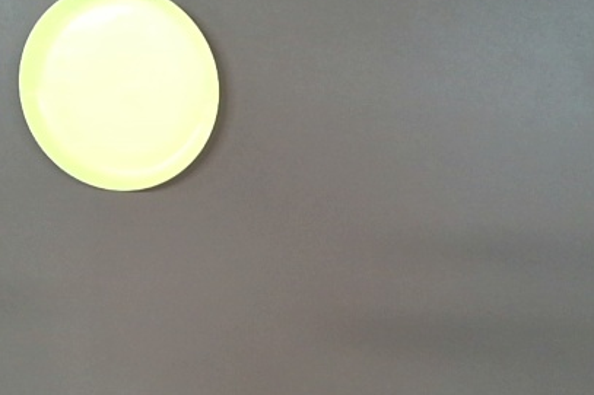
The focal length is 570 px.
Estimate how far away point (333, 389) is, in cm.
61.7
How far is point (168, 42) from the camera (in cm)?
51.9
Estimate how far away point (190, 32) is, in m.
0.512
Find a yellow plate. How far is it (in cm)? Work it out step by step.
Pixel: (120, 85)
Opposite edges: (19, 86), (219, 86)
Apparent size = 219 - 19 = 200 px
Actual size ~ 18.6 cm
Distance from the camera = focal length * actual size / apparent size = 570 * 18.6 / 200 = 53.0 cm
